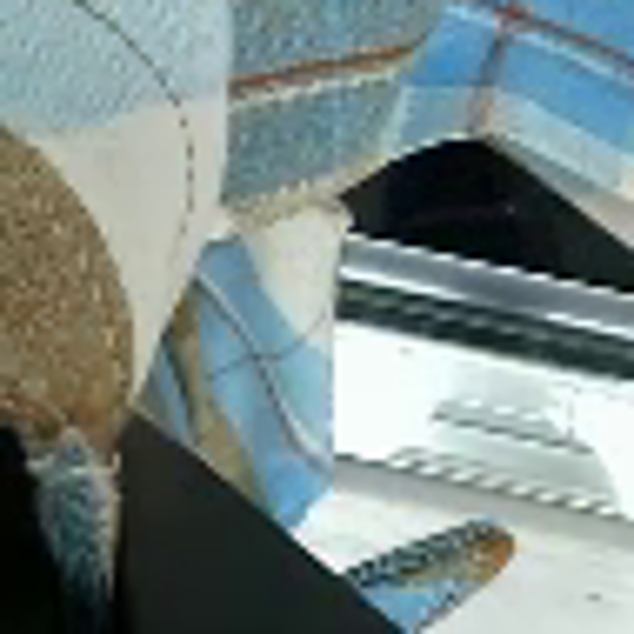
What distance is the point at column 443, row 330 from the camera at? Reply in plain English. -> The point at column 443, row 330 sits about 39.6 centimeters away.
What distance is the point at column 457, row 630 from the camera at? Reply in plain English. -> The point at column 457, row 630 sits about 43.6 centimeters away.
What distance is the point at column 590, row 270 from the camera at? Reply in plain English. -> The point at column 590, row 270 sits about 38.3 centimeters away.
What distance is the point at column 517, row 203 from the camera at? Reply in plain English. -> The point at column 517, row 203 sits about 37.5 centimeters away.
